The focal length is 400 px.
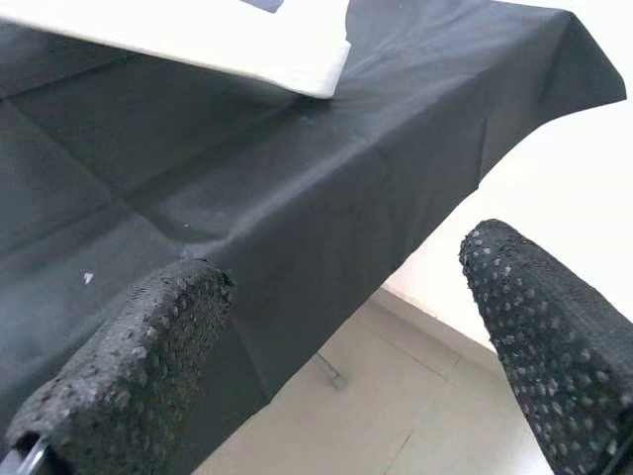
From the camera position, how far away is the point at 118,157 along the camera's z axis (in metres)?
0.174

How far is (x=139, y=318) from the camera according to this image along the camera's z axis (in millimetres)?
66

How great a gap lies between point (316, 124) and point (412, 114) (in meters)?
0.051

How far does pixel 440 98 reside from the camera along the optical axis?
21.9 cm

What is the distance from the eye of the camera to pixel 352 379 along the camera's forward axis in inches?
35.10

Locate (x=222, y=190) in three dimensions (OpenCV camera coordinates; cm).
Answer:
(-4.1, -1.9, 16.4)

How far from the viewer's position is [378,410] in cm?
84.2

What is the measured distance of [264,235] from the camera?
0.503 ft

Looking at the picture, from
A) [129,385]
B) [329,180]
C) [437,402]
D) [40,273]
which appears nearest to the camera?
[129,385]

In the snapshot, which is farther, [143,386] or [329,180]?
[329,180]

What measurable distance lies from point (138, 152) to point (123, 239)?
0.051 metres

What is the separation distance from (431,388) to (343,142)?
2.625 ft

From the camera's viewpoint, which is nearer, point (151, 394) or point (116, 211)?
point (151, 394)

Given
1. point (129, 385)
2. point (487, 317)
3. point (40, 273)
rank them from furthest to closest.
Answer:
point (40, 273)
point (487, 317)
point (129, 385)

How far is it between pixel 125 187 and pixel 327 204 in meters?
0.084

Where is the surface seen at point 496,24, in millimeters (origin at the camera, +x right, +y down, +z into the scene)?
(122, -150, 283)

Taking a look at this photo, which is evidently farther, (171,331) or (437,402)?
(437,402)

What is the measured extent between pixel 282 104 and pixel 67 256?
0.400 ft

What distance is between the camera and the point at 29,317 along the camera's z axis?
0.404 feet

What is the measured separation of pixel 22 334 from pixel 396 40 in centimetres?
26.0

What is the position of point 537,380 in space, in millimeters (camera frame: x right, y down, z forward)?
(38, 26, 72)

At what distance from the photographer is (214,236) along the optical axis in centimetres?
14.7

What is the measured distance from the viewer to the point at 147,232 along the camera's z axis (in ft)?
0.484
